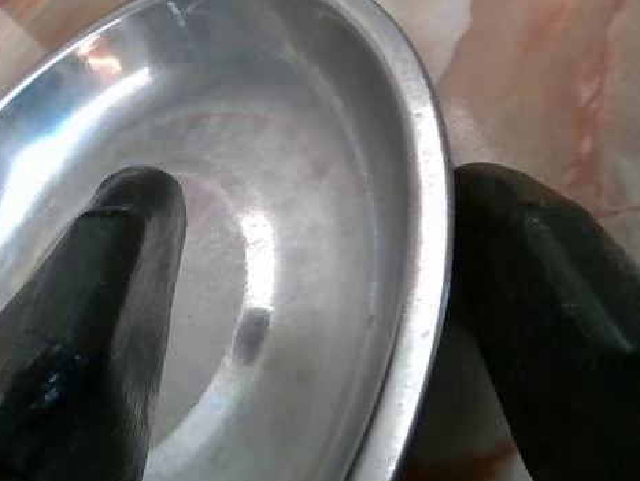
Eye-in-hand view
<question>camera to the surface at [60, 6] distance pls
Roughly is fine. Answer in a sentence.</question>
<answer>From the lens, the surface at [60, 6] is about 0.34 m away.</answer>
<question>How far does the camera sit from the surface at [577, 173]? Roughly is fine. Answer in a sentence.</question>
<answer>The surface at [577, 173] is at a depth of 0.11 m.</answer>
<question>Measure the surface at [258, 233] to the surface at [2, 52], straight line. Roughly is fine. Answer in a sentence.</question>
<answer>The surface at [2, 52] lies at a distance from the surface at [258, 233] of about 0.32 m.</answer>
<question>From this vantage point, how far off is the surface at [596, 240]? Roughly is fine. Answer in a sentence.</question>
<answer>Relative to the camera, the surface at [596, 240] sits at a depth of 0.07 m.</answer>
